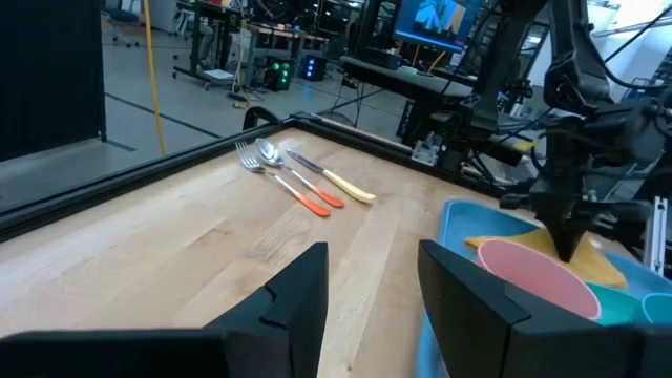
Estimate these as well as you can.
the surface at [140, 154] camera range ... 2.23 m
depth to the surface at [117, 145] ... 2.27 m
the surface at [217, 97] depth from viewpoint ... 3.82 m
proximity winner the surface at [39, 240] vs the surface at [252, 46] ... the surface at [39, 240]
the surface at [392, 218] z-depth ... 0.51 m
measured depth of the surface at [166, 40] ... 4.86 m
